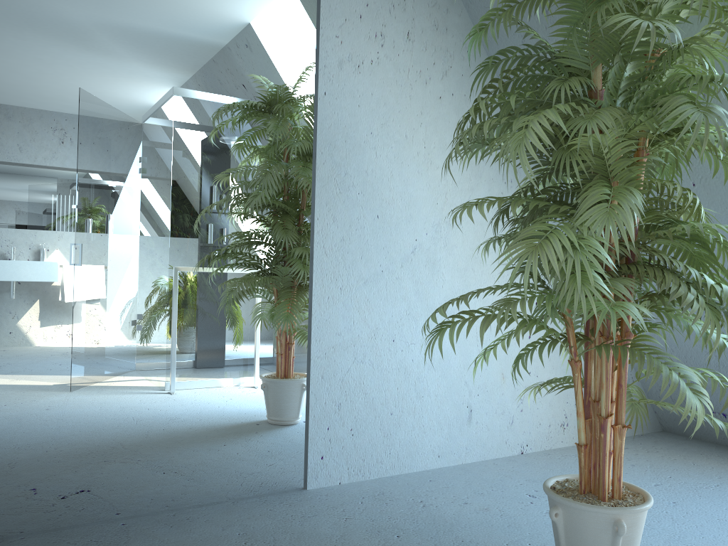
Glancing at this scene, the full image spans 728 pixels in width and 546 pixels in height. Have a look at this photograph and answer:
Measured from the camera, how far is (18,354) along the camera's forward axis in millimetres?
1943

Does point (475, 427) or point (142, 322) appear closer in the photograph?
point (142, 322)

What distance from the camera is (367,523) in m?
2.12

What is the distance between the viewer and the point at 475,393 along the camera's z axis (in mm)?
2868

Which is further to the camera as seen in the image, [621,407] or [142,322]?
[142,322]

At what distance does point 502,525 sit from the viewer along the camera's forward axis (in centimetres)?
214

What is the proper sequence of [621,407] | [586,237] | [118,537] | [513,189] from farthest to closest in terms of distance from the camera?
[513,189], [118,537], [621,407], [586,237]

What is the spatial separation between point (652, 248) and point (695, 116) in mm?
460

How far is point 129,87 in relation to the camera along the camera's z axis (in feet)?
6.90

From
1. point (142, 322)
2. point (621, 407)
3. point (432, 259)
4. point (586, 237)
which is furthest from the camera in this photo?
point (432, 259)

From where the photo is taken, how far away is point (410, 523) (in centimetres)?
213

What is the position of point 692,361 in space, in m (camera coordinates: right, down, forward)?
(1.61, 0.43, 3.10)

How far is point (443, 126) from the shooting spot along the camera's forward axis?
2.76 m

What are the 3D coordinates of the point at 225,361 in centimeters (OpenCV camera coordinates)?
(-50, 32, 228)

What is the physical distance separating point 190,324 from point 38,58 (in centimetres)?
97

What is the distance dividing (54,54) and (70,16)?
135 millimetres

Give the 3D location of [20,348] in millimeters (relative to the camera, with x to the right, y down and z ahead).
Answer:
(-1060, 232, 1947)

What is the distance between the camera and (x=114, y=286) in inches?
82.1

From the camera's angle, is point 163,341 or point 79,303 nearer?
point 79,303

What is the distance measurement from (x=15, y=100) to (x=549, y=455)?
8.66 ft

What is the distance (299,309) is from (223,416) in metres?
0.48

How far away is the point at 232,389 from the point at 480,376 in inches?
46.0

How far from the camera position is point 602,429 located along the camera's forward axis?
5.51 ft
